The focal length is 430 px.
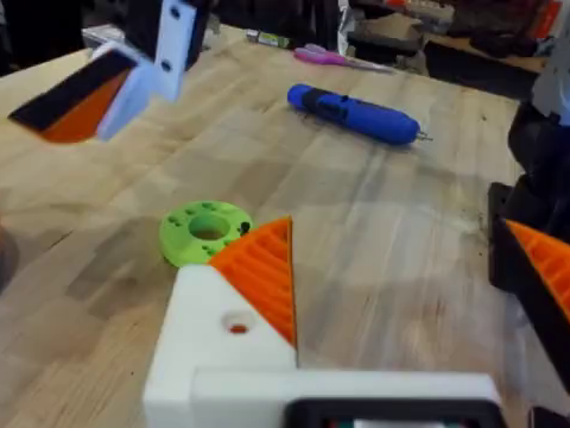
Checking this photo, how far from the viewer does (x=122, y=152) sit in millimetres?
522

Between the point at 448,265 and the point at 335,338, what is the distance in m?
0.161

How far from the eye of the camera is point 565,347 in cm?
12.4

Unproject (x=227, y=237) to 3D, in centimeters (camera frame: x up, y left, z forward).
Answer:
(-2.1, 5.3, 39.6)

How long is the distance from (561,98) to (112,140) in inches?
18.90

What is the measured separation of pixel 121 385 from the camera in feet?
0.957

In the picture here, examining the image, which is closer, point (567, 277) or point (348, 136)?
point (567, 277)

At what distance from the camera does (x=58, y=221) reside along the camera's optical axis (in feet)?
1.353

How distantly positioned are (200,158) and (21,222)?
0.205 m

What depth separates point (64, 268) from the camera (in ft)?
1.205

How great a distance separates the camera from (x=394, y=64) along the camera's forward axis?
1.409 m

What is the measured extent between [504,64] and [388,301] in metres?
1.954

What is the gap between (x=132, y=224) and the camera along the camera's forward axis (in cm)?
42.3

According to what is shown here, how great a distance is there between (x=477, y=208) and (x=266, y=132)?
0.298 meters

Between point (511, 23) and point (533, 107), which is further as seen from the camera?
point (511, 23)

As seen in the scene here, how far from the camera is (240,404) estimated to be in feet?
0.385

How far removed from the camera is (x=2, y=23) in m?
2.484

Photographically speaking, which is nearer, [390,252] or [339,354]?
[339,354]

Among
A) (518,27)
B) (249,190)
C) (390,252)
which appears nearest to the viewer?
(390,252)

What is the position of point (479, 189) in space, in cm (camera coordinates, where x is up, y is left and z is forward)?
(3.2, -25.5, 56.4)

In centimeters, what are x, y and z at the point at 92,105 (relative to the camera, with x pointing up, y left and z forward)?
(6.4, 11.4, 25.8)

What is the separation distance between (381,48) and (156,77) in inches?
50.28

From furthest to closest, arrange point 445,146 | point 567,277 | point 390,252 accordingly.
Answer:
1. point 445,146
2. point 390,252
3. point 567,277
